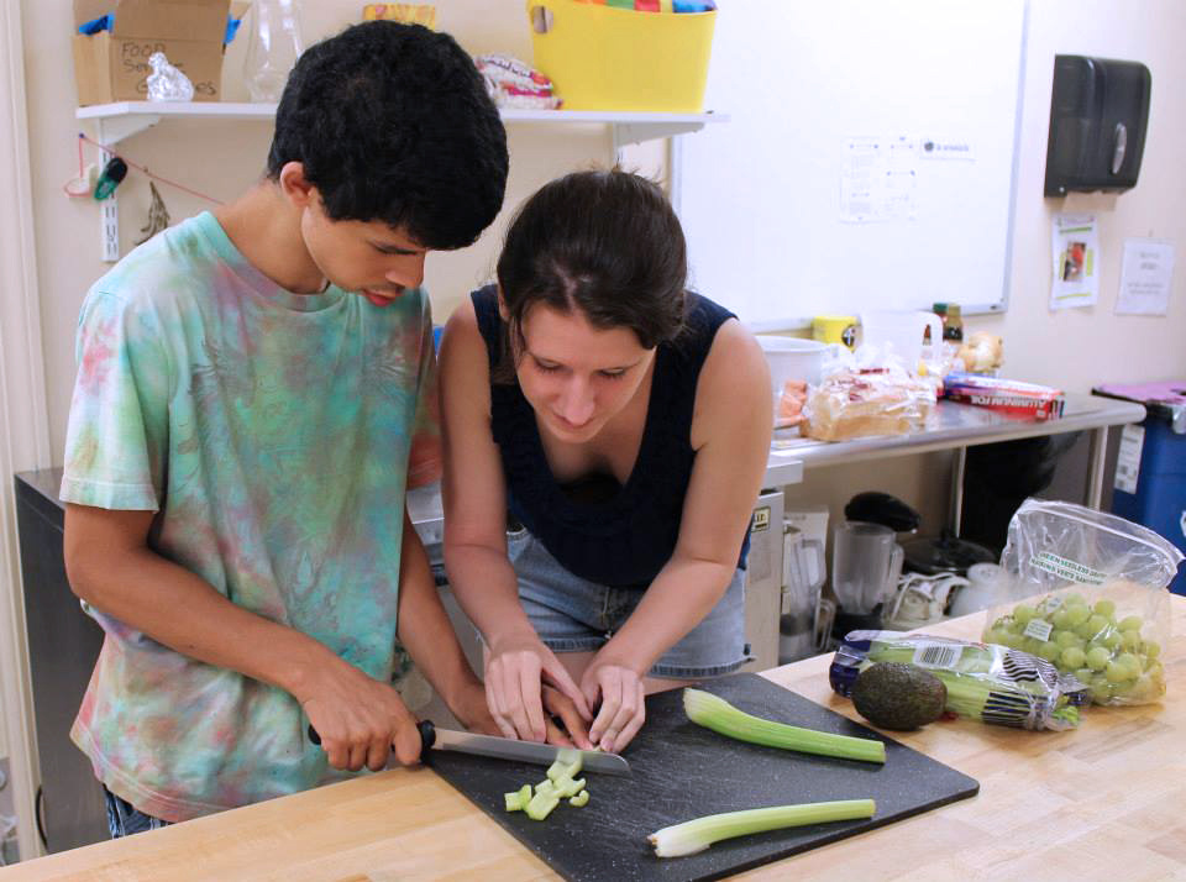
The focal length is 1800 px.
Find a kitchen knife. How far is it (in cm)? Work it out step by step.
Location: (509, 750)
Edge pixels: (309, 728), (628, 762)
Apparent span = √((628 - 309)² + (762 - 728)²) = 321 px
True span ≈ 32.1 cm
Depth = focal length · true span / apparent span = 1800 · 32.1 / 321 = 180.0 cm
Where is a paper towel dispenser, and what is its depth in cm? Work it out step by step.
Location: (1096, 124)
Edge pixels: (1084, 189), (1108, 58)
Apparent span = √((1108 - 1084)² + (189 - 58)²) = 133 px
True span ≈ 30.4 cm
Depth = focal length · true span / apparent span = 1800 · 30.4 / 133 = 411.4 cm
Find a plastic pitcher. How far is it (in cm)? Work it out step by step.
Location: (799, 594)
Edge pixels: (796, 660), (802, 533)
Apparent span = √((802 - 796)² + (660 - 533)²) = 127 px
True span ≈ 22.8 cm
Depth = focal length · true span / apparent span = 1800 · 22.8 / 127 = 323.1 cm
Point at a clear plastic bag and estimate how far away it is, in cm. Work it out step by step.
Location: (971, 678)
Edge pixels: (840, 646), (1087, 703)
Apparent span = √((1087 - 840)² + (703 - 646)²) = 253 px
True span ≈ 26.9 cm
Depth = focal length · true span / apparent span = 1800 · 26.9 / 253 = 191.4 cm
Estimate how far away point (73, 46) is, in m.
2.662
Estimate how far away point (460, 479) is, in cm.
206.4
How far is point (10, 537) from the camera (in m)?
2.731
